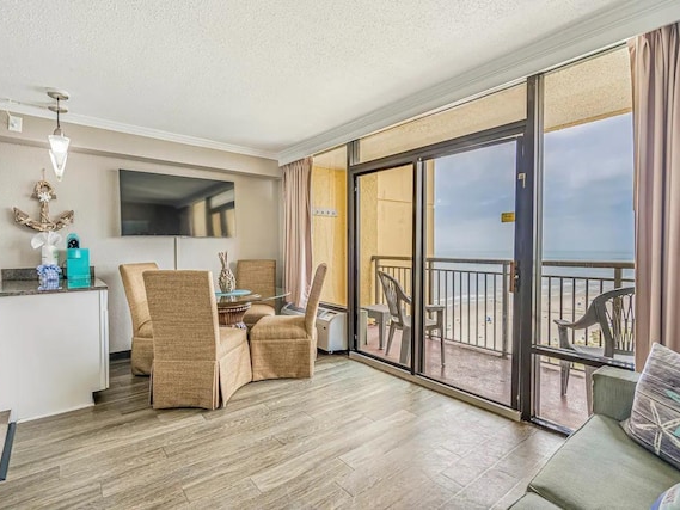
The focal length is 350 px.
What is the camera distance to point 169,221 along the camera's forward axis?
4.00m

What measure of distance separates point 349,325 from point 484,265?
1.63 meters

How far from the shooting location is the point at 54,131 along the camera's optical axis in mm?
3048

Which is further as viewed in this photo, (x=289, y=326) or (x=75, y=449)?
(x=289, y=326)

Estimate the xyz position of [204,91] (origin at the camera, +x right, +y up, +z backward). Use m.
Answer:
(-1.11, 1.35, -2.86)

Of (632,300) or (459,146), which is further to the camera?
(459,146)

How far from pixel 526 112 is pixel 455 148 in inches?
22.9

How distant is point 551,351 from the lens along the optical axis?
7.61 feet

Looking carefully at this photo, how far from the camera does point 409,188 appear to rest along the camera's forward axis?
3.59 m

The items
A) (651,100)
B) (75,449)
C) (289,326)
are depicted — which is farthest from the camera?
(289,326)

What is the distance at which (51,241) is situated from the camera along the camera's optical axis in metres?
3.34

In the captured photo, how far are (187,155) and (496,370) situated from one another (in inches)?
160

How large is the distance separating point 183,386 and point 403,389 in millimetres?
1787

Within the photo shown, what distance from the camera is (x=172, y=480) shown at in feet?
6.08

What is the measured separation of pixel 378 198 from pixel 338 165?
3.20ft

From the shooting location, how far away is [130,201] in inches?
149

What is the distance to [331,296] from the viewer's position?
4577mm

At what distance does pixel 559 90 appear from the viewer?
95.4 inches

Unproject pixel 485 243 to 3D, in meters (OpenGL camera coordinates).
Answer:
(1.25, 0.10, -2.94)

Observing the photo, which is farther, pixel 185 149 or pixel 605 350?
pixel 185 149

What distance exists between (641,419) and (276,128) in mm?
3694

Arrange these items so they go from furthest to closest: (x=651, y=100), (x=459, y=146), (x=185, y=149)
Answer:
(x=185, y=149) → (x=459, y=146) → (x=651, y=100)

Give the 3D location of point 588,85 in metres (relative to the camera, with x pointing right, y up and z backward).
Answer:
(1.75, 1.20, -2.41)
